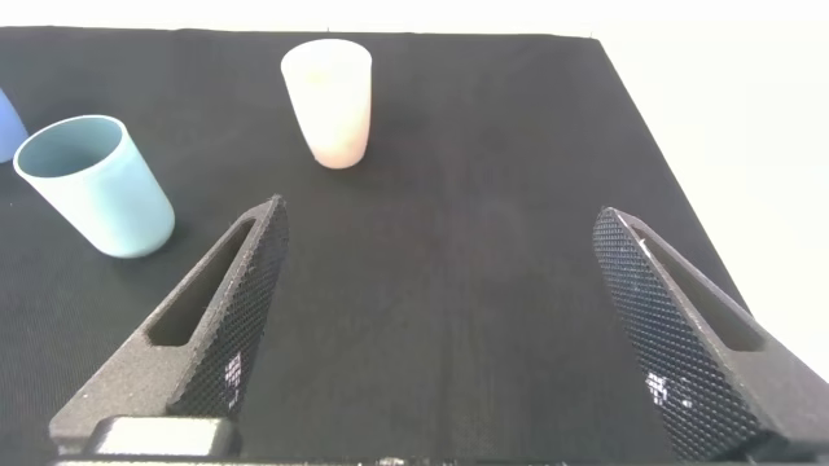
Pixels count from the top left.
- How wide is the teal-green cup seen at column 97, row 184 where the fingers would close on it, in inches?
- 2.9 in.
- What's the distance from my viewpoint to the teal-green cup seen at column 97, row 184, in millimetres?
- 292 mm.
